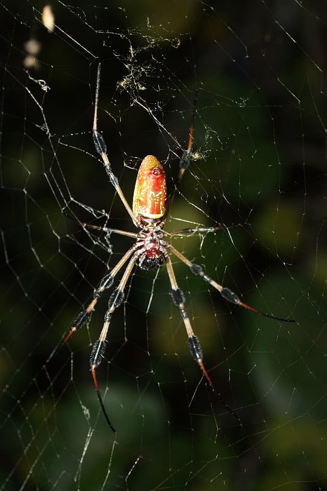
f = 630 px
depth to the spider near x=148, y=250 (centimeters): 17.4
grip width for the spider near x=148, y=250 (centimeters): 6.1
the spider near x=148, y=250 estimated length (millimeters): 98
